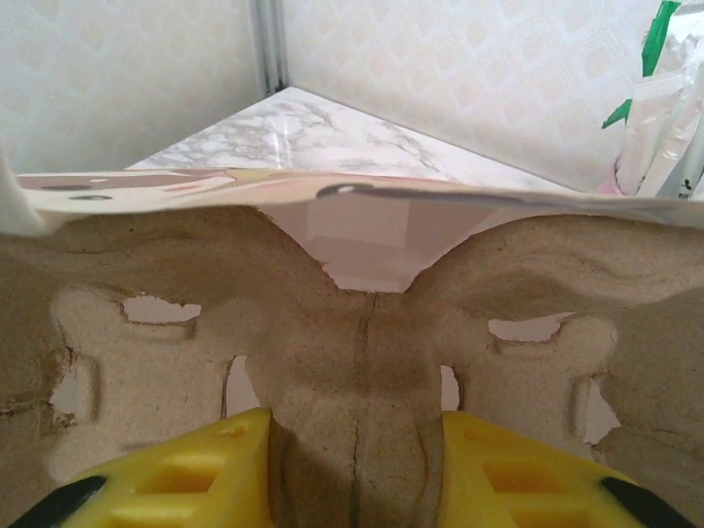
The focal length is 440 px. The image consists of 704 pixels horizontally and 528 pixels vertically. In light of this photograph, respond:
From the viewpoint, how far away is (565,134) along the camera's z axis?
47.3cm

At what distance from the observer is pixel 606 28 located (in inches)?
15.50

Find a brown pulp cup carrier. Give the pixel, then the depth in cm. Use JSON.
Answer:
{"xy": [380, 347], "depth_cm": 8.6}

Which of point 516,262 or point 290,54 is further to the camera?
point 290,54

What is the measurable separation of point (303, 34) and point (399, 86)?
172 millimetres

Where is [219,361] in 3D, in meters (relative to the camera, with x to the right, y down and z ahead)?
(-0.030, 0.022, 0.099)

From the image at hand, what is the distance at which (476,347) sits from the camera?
0.099 meters

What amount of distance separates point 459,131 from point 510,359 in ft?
1.648

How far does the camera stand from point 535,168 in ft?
1.672

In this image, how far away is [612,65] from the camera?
40.8 cm

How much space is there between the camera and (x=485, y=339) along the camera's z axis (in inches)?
3.92

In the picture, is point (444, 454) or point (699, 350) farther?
point (699, 350)

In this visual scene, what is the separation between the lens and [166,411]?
0.331 ft

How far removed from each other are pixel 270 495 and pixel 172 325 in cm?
4.3

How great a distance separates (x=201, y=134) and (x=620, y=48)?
1.528 ft

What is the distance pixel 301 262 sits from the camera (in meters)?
0.085

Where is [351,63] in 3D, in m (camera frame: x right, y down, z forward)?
(-0.001, -0.282, 0.596)

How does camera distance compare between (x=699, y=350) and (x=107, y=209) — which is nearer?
(x=107, y=209)
